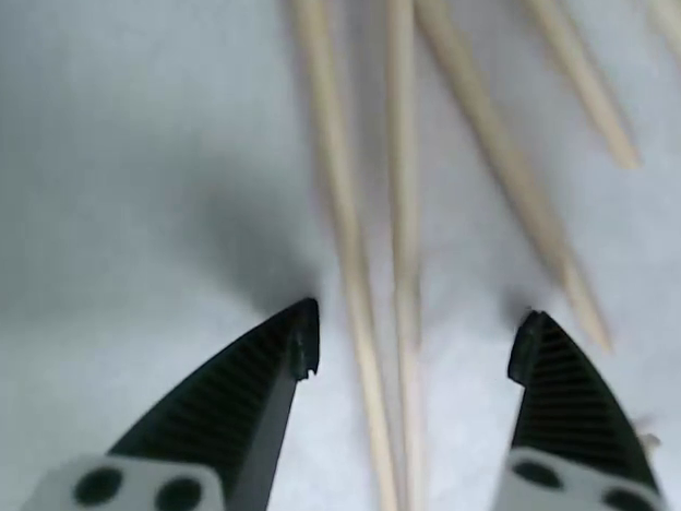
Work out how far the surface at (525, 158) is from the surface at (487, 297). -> 34 millimeters.
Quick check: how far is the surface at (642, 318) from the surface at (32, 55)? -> 147 millimeters.
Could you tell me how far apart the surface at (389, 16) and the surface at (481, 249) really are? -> 53 millimeters.
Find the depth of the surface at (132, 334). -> 122 millimeters.
